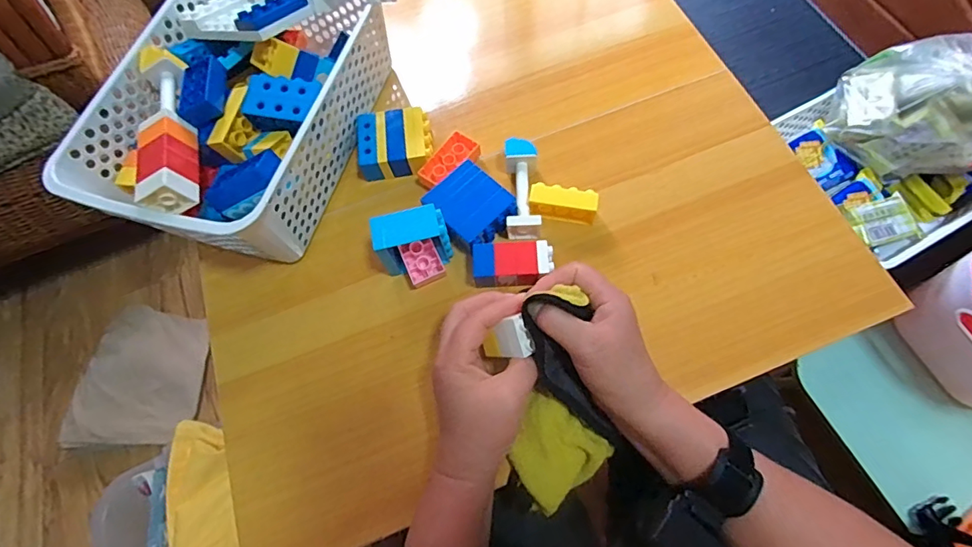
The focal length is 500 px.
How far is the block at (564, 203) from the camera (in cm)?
47.6
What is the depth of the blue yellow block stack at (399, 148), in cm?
52.0
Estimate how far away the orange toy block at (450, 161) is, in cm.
51.4
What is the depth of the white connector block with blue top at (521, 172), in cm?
49.6
